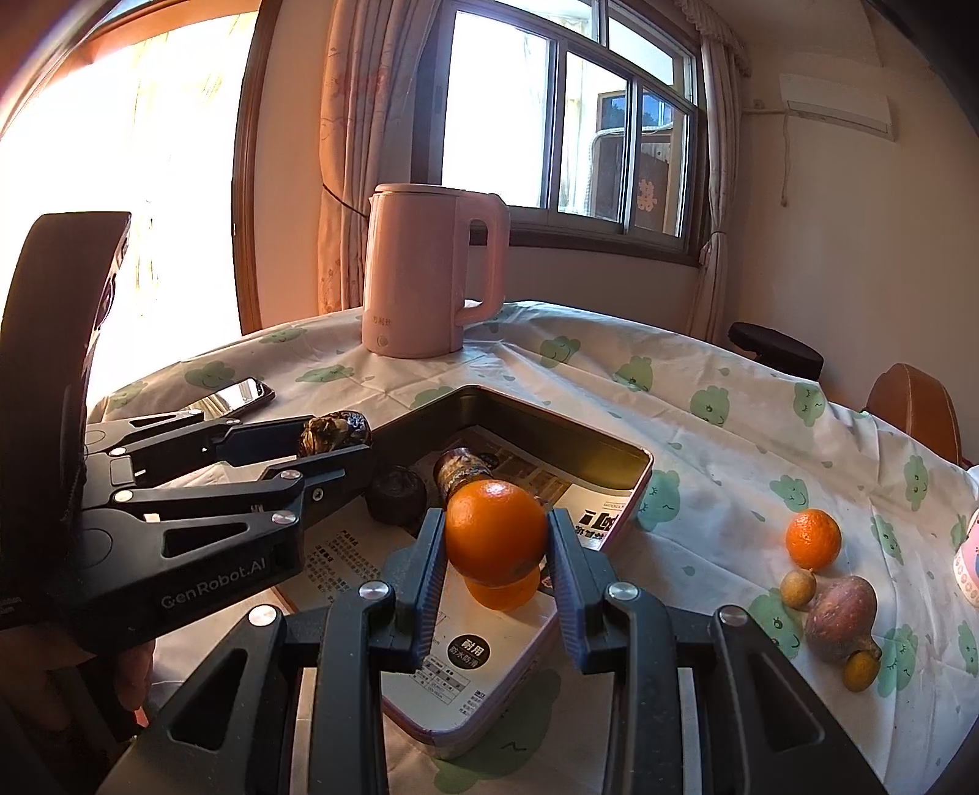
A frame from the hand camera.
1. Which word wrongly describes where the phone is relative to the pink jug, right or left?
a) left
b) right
b) right
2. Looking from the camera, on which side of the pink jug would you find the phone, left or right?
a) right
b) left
b) left
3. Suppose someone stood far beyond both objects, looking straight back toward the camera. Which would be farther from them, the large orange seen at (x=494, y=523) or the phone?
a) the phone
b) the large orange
b) the large orange
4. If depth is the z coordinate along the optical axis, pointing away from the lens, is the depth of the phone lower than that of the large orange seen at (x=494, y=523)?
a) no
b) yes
a) no
